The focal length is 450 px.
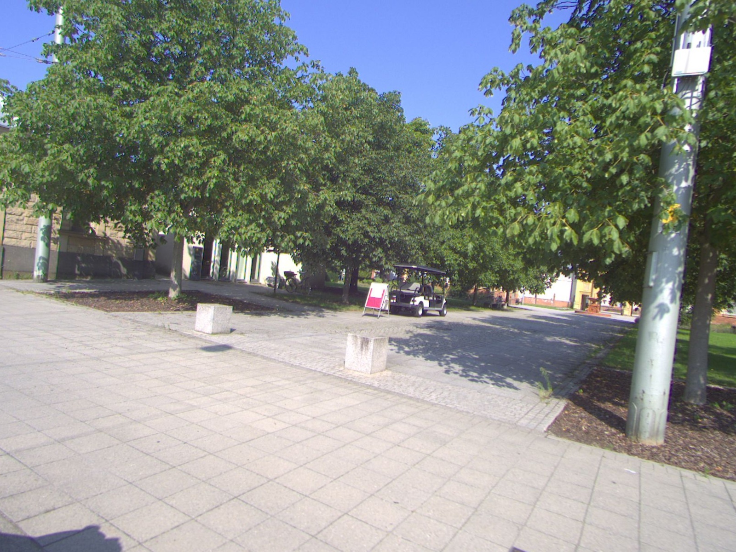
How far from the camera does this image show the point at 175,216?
9.83 metres

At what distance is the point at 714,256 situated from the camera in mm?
6203

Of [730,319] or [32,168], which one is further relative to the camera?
[730,319]

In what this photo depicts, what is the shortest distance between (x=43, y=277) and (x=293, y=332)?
952 centimetres

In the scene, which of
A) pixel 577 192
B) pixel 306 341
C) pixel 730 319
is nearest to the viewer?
pixel 577 192

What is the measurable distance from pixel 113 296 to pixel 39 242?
10.0ft

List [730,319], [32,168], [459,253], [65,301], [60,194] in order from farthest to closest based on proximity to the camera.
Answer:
[730,319] > [459,253] > [65,301] > [60,194] > [32,168]

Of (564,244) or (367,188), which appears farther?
(367,188)

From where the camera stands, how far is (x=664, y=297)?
4.75m

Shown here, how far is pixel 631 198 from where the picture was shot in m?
4.82

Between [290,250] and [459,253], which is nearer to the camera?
[290,250]

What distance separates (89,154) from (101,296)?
4.87m

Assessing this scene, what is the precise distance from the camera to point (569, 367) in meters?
9.08

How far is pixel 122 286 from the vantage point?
51.7ft

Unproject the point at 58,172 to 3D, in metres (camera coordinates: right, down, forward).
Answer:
(-6.13, -1.96, 9.18)

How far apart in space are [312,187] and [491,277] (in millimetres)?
21093

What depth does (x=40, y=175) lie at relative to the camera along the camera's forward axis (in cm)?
950

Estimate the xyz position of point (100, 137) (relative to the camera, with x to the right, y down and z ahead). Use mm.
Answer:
(-5491, -2726, 9501)

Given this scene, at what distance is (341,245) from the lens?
16.8 metres

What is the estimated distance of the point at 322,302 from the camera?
1889 cm

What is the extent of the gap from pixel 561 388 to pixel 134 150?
1044 cm

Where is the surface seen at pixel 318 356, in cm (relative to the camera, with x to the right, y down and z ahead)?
(-82, 128, 748)

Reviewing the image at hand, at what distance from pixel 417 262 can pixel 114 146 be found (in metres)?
10.9
